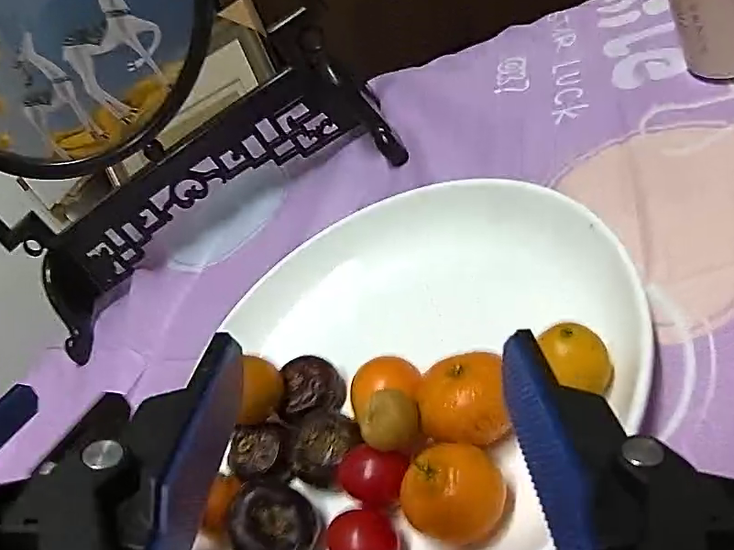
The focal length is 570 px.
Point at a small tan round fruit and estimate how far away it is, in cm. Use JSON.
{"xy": [391, 419], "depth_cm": 21.6}
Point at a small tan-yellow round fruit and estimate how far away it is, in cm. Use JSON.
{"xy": [575, 353], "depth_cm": 20.1}
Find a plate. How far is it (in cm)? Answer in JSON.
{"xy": [432, 274], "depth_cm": 32.9}
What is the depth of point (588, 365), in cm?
19.9
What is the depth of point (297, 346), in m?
0.34
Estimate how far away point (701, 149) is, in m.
0.29
